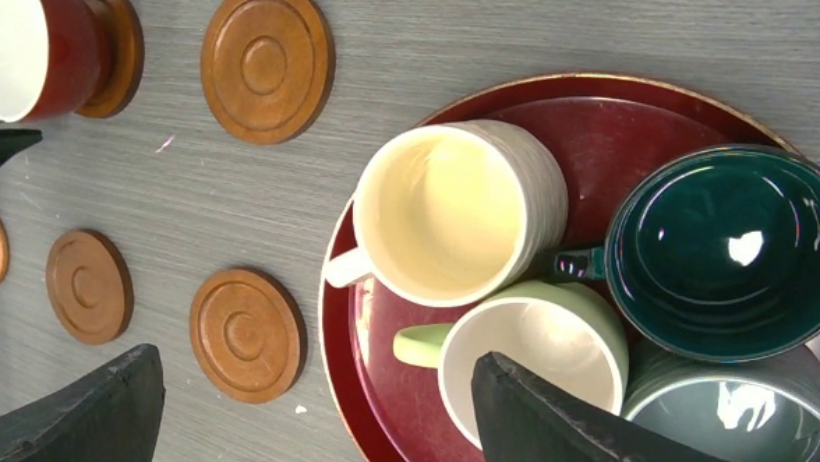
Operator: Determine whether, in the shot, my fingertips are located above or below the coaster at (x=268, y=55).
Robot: Below.
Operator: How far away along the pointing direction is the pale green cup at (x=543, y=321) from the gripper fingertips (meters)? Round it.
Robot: ~0.08 meters.
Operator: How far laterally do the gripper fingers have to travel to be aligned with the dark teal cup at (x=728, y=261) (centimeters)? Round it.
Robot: 21 centimeters to the right.
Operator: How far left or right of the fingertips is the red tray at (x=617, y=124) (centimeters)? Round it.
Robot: 16 centimeters to the right.
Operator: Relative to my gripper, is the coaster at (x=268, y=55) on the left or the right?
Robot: Left.
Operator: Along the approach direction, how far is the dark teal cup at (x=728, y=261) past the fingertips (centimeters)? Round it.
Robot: ~12 centimeters.
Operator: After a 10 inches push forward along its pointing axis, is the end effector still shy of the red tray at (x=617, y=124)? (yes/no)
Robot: No.
